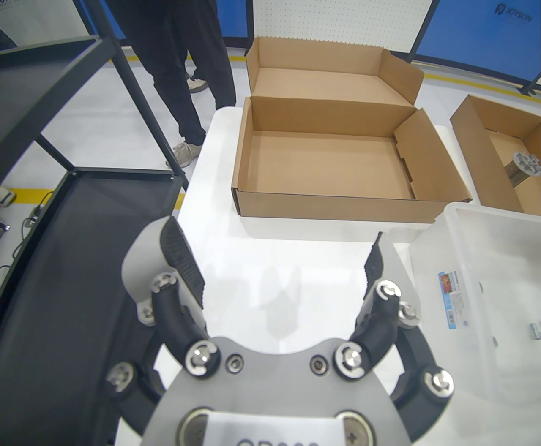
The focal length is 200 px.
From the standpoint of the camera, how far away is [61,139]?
1.189 meters

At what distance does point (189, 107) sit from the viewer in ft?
3.017

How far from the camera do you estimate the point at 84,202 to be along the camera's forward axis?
0.561 metres

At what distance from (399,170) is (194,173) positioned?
36.8 cm

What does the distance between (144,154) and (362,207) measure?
1.255 m

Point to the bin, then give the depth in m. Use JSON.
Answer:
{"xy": [465, 220], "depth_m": 0.229}

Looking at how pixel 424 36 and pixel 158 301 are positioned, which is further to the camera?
pixel 424 36

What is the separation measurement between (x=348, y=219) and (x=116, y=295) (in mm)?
515

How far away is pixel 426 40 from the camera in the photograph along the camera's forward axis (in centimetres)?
160.5

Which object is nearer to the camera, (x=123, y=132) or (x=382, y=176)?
(x=382, y=176)

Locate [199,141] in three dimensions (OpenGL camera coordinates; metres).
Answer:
(-0.363, 0.450, -1.071)

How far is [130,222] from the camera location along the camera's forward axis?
0.533 meters

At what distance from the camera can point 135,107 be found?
133.3 cm

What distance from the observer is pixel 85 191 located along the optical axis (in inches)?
22.75

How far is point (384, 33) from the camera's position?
1.536m

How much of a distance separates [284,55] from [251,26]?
1.543 m

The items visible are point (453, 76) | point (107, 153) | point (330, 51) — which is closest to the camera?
point (330, 51)

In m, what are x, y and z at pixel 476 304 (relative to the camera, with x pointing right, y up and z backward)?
(0.187, -0.071, -0.166)

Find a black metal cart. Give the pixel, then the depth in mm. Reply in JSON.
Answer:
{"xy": [85, 211], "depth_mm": 546}
